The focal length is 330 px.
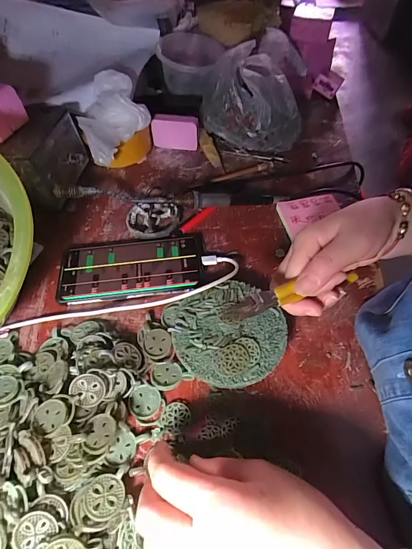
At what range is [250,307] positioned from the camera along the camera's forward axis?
0.265 metres

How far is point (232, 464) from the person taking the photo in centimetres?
23.7

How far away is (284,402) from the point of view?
0.305 metres

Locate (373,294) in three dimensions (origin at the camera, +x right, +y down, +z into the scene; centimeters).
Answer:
(18.9, 2.3, 37.6)

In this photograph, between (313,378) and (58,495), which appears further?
(313,378)

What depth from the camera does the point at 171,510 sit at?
0.200 m

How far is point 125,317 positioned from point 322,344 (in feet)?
0.681

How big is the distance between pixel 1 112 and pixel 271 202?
1.144ft

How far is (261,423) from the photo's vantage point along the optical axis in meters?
0.294

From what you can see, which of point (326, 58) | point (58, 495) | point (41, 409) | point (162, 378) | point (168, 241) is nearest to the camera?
point (58, 495)

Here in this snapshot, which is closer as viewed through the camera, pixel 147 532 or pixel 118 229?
pixel 147 532

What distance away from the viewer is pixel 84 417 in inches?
11.13

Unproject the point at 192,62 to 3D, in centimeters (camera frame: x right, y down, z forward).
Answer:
(-2.7, -42.9, 67.3)

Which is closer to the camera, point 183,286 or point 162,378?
point 162,378

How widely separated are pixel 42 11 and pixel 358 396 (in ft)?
2.437

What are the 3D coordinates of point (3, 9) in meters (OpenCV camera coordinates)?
(-0.329, -0.432, 0.544)

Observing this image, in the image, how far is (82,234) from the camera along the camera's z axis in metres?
0.434

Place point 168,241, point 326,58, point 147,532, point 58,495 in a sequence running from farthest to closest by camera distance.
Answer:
point 326,58 > point 168,241 > point 58,495 > point 147,532

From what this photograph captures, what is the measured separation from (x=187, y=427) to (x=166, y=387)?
39 mm

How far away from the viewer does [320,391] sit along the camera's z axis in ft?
1.022

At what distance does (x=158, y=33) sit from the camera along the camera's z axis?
59.9 cm

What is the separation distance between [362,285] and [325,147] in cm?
27.7

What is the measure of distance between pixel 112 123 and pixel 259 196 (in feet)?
0.774
